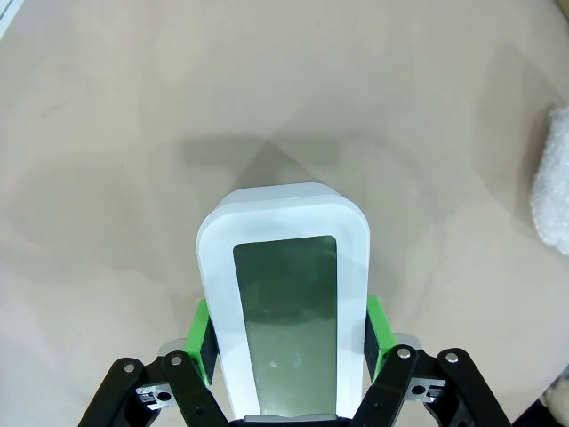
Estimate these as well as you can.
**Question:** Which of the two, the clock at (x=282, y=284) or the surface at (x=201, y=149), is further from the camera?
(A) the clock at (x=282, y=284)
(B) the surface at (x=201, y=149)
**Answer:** B

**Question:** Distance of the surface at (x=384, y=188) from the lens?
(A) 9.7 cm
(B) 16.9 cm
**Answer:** B

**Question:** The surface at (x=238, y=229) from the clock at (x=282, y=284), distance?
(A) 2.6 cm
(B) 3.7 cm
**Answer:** A

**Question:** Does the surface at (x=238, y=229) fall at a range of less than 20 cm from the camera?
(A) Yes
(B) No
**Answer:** A

